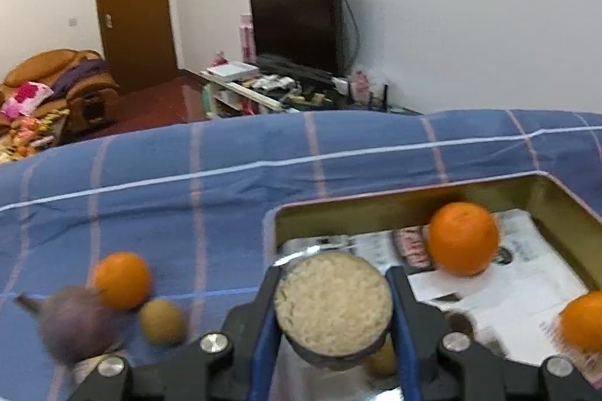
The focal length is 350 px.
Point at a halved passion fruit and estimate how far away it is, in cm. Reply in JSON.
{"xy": [334, 308], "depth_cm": 9.3}
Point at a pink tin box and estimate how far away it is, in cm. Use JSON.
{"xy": [591, 239], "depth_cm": 18.4}
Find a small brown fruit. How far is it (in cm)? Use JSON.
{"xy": [162, 320], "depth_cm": 16.3}
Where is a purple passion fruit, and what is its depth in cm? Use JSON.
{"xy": [72, 328], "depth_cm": 13.0}
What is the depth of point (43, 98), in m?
2.286
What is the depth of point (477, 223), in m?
0.197
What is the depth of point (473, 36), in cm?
105.8
